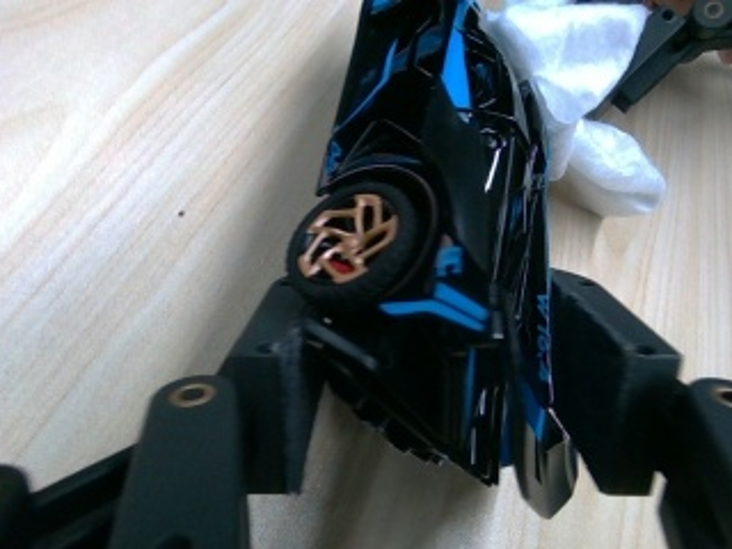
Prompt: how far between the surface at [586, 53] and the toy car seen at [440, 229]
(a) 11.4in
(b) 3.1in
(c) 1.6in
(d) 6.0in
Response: (b)

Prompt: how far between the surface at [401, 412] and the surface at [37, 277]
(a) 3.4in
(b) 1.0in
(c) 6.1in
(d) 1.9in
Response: (a)

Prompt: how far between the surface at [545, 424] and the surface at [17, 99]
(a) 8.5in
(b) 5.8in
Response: (b)

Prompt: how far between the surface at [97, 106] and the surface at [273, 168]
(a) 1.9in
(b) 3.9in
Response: (a)

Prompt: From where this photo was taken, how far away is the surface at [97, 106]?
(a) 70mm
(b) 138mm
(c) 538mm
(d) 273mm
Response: (b)

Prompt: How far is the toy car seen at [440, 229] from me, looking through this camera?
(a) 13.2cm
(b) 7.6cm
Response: (b)

